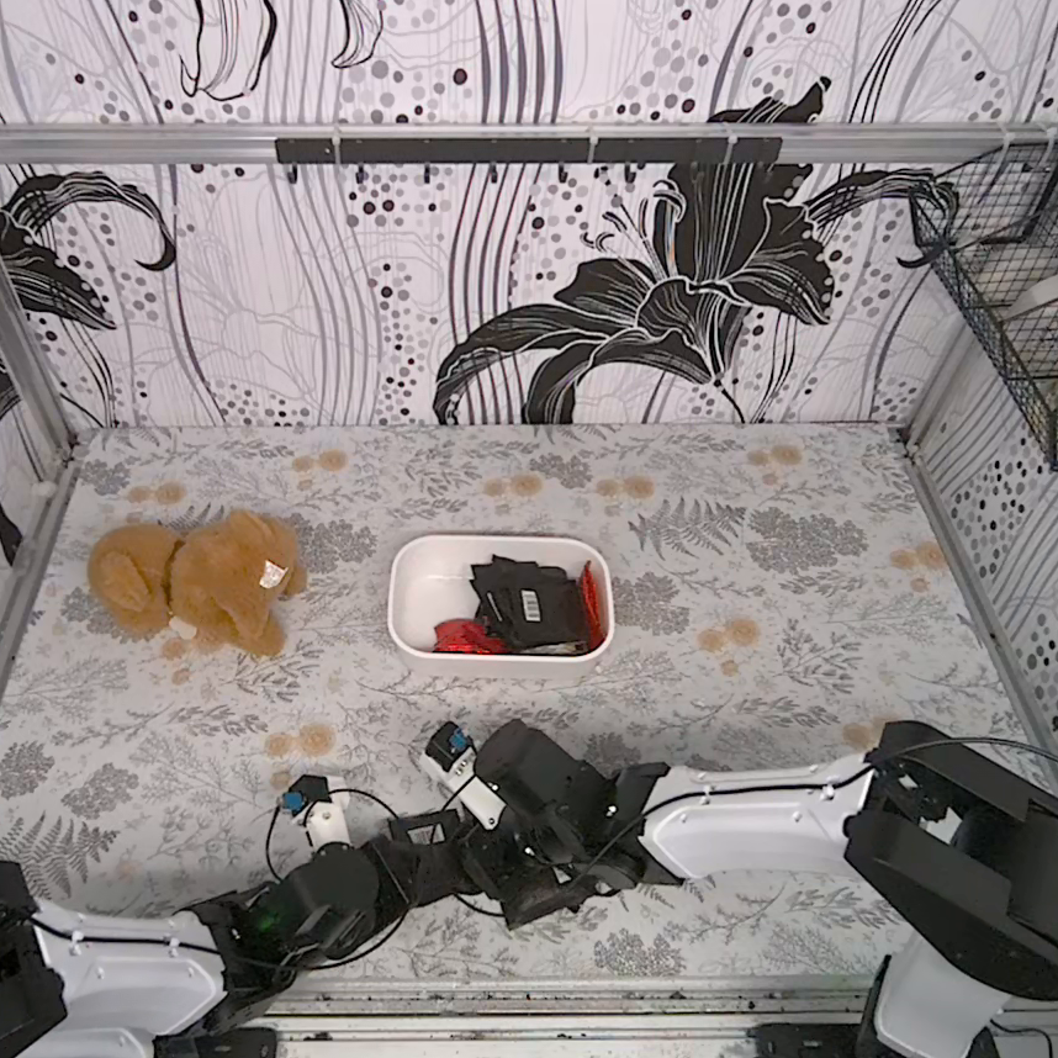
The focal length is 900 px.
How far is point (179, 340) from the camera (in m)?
1.156
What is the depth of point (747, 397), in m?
1.238
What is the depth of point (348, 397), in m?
1.235
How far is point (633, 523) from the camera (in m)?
1.138
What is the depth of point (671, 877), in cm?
64.0
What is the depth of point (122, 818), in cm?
90.5
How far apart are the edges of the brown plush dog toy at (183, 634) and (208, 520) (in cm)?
13.3
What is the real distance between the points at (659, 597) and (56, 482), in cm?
82.2
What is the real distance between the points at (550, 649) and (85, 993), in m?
0.604
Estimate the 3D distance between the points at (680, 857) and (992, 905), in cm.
20.4
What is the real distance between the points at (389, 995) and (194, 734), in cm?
32.8
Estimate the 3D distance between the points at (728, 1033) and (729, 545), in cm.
54.3
